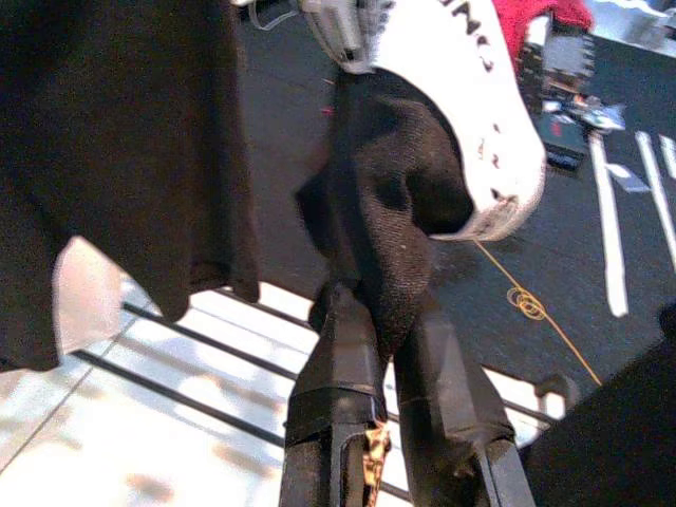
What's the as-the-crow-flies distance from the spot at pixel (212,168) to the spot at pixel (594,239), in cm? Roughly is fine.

116

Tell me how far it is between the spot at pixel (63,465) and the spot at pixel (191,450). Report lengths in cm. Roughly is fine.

20

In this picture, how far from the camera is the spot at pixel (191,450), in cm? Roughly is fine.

76

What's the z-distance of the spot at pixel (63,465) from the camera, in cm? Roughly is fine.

71

